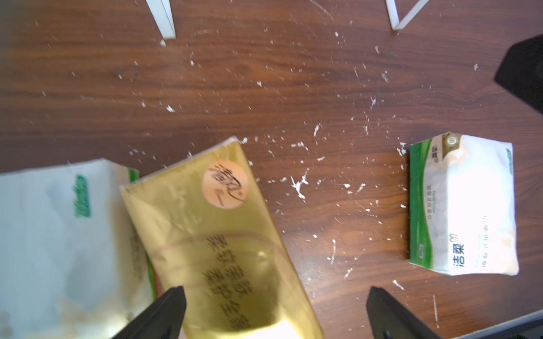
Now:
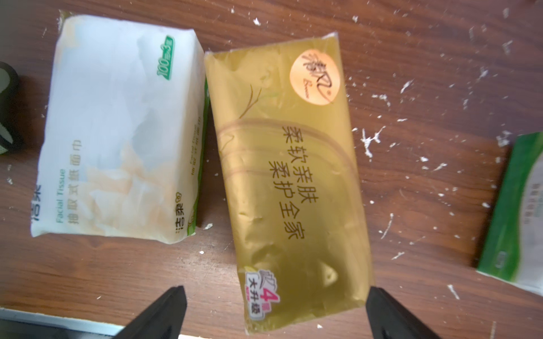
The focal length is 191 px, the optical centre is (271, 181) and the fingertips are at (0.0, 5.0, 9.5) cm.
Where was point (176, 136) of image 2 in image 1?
[112, 265]
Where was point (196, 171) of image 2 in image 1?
[145, 275]
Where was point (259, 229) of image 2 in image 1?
[209, 333]
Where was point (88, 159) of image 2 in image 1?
[20, 327]
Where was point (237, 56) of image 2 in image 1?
[149, 185]
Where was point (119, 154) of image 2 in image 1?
[54, 310]
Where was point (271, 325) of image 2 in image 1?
out of view
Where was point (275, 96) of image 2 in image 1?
[193, 213]
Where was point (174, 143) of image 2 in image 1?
[112, 272]
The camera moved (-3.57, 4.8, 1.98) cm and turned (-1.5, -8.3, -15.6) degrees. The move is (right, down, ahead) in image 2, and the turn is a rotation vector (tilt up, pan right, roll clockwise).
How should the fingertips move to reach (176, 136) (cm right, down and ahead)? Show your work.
Same point in image 1: (112, 265)
Lens distortion: small, but non-square pixels can throw off triangulation
Depth by eye ≈ 12.3 cm
Right of the camera ≈ -6.1 cm
Down from the camera ≈ -2.7 cm
From the fingertips = (right, down, depth) − fingertips = (-6.1, -2.7, 12.3) − (0.0, 5.0, 9.5) = (-6.1, -7.7, 2.8) cm
Would the fingertips close on that exact spot? no
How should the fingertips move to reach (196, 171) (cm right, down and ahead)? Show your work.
Same point in image 1: (145, 275)
Lens distortion: small, but non-square pixels can throw off triangulation
Depth by eye ≈ 15.3 cm
Right of the camera = (x − centre x) × depth ÷ focal length = (196 − 271) × 15.3 ÷ 191 = -6.0 cm
Down from the camera = (y − centre y) × depth ÷ focal length = (171 − 181) × 15.3 ÷ 191 = -0.8 cm
From the fingertips = (right, down, depth) − fingertips = (-6.0, -0.8, 15.3) − (0.0, 5.0, 9.5) = (-6.0, -5.8, 5.8) cm
Would the fingertips close on that exact spot? no
